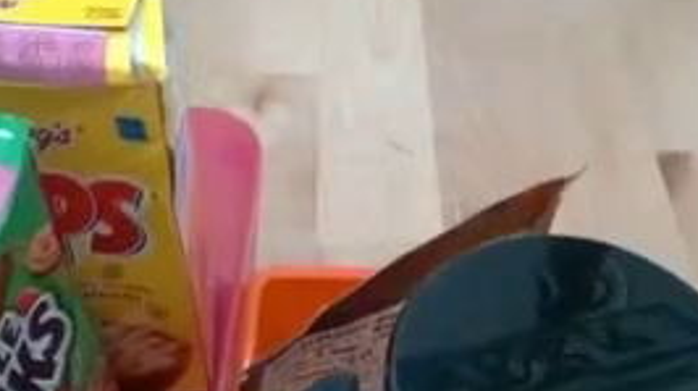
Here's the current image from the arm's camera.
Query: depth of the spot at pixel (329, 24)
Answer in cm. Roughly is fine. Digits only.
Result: 41
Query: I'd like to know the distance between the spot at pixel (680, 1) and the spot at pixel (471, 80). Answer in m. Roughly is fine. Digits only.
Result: 0.14
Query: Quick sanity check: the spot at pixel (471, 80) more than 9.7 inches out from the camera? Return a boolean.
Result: True
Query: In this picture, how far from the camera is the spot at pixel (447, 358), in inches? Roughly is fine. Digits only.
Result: 4
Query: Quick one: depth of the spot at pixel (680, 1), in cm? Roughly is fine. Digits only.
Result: 43
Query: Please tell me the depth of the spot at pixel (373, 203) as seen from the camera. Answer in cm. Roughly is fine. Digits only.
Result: 33
